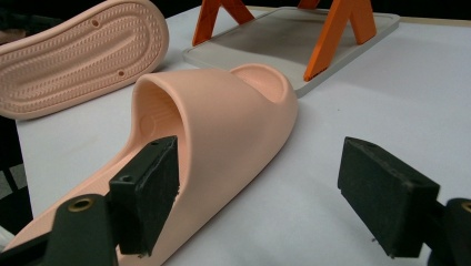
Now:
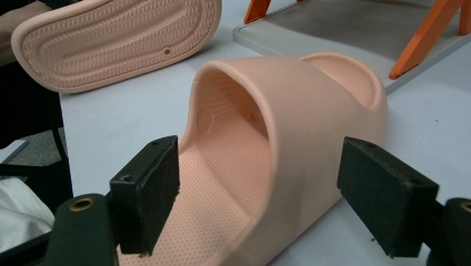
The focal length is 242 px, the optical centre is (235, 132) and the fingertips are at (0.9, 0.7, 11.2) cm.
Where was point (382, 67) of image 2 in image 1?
[300, 72]
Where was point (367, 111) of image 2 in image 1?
[273, 105]
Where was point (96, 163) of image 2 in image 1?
[54, 178]
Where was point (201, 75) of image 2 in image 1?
[138, 88]
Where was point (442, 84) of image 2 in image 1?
[345, 83]
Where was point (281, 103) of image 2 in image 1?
[195, 103]
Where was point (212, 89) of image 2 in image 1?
[150, 99]
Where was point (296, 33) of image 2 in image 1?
[236, 51]
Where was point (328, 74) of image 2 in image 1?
[247, 80]
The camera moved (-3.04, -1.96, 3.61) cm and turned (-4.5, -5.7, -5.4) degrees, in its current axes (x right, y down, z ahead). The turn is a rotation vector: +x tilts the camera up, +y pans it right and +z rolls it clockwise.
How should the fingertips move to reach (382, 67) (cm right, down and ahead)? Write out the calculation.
In image 1: (300, 72)
Lens distortion: small
With the camera's turn undone = (300, 72) rotated by (4.5, 5.7, 5.4) degrees = (335, 57)
Disparity in x = 335 - 382 = -47 px
Pixels from centre = 335 - 235 = 100 px
Depth = (focal length · move right - pixels from centre · move ahead) / disparity = (242 · (-3.04) - 100 · 3.61) / (-47) = (-735.68 - 361) / (-47) = -1096.68 / (-47) = 23.3 cm
Right of the camera ≈ 14.3 cm
Down from the camera ≈ -6.4 cm
Offset = (right, down, depth) - fingertips = (14.3, -6.4, 23.3) - (0.9, 0.7, 11.2) = (13.4, -7.1, 12.1) cm
Between the fingers? no
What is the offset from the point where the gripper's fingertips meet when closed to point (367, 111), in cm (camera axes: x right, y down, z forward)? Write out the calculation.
In image 1: (273, 105)
Lens distortion: small
With the camera's turn undone = (273, 105) rotated by (4.5, 5.7, 5.4) degrees = (302, 90)
Disparity in x = 302 - 367 = -65 px
Pixels from centre = 302 - 235 = 67 px
Depth = (focal length · move right - pixels from centre · move ahead) / disparity = (242 · (-3.04) - 67 · 3.61) / (-65) = (-735.68 - 241.87) / (-65) = -977.55 / (-65) = 15.0 cm
Right of the camera = (x - centre x) · depth / focal length = (367 - 235) · 15.0 / 242 = 8.2 cm
Down from the camera = (y - centre y) · depth / focal length = (111 - 132) · 15.0 / 242 = -1.3 cm
Offset = (right, down, depth) - fingertips = (8.2, -1.3, 15.0) - (0.9, 0.7, 11.2) = (7.3, -2.0, 3.8) cm
Between the fingers? no
